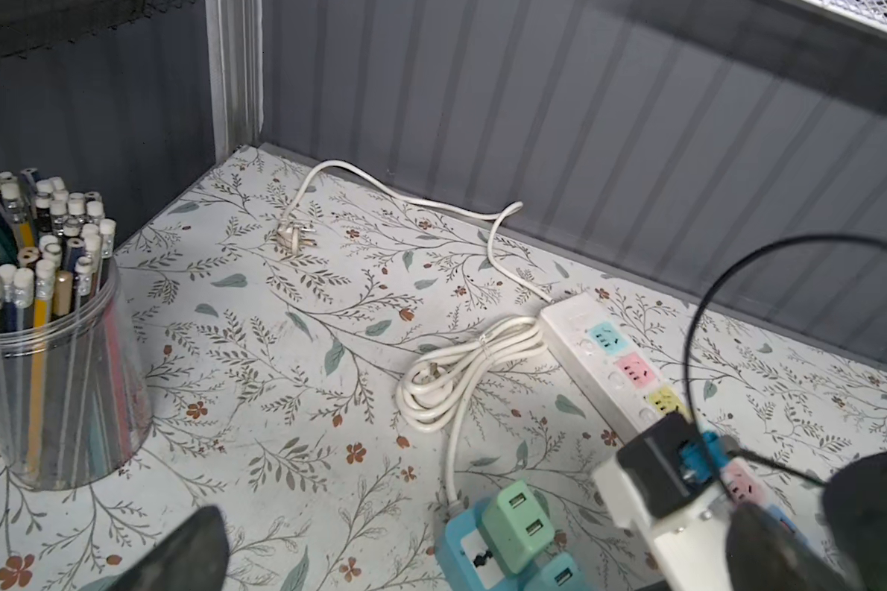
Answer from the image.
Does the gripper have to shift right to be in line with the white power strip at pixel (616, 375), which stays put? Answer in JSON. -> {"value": true}
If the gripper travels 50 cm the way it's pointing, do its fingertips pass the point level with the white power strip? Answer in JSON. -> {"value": true}
